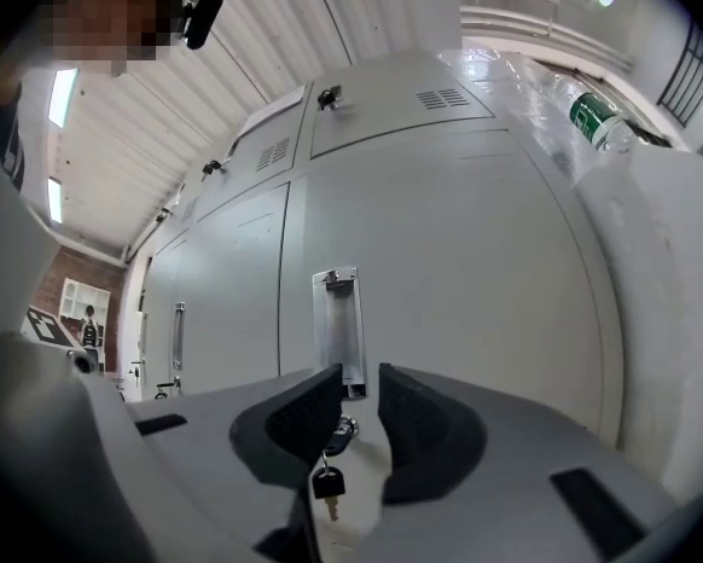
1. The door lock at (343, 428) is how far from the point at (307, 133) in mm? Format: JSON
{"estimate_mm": 383}
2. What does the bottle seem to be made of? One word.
Plastic
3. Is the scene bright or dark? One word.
Bright
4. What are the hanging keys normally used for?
Locking and unlocking the doors
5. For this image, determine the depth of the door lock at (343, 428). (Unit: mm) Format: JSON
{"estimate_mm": 119}
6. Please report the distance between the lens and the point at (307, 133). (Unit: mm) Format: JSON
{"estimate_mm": 247}
